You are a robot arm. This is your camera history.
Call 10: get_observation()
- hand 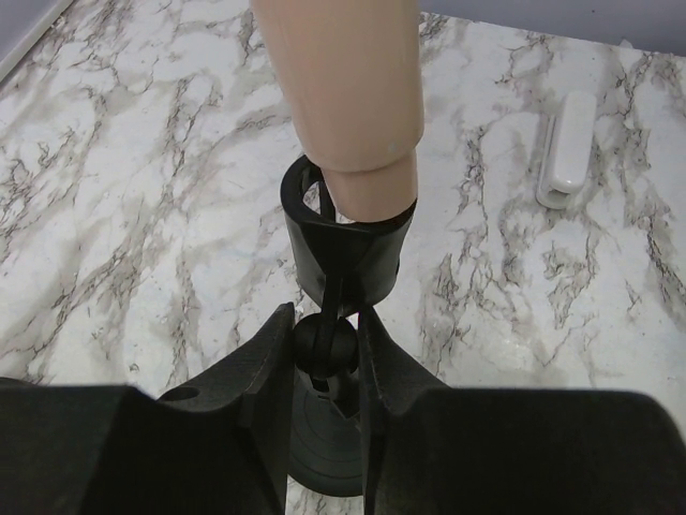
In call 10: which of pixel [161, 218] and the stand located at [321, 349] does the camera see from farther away pixel [161, 218]
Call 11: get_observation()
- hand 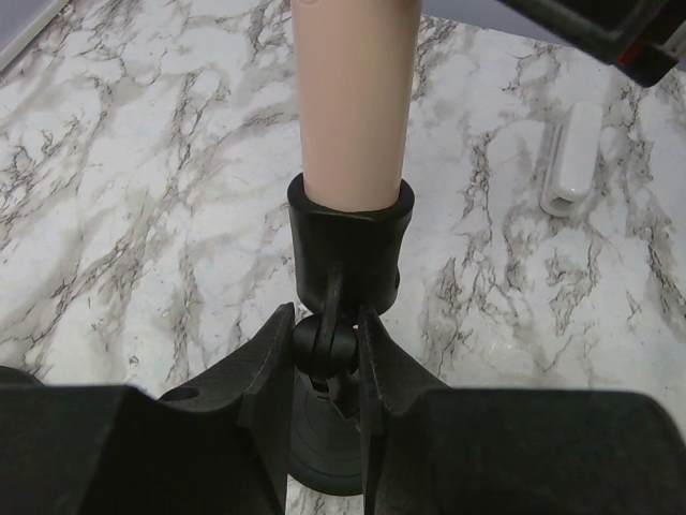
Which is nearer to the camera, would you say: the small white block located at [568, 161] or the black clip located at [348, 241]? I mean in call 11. black clip
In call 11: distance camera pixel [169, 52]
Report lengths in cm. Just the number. 46
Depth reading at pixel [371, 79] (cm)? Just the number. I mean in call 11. 10
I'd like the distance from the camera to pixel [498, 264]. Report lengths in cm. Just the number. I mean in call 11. 35
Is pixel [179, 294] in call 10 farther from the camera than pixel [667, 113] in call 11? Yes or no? No
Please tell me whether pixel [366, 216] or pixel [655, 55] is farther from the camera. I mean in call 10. pixel [655, 55]
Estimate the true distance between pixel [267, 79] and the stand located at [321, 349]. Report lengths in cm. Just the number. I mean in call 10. 39
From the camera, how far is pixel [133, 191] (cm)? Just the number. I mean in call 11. 38
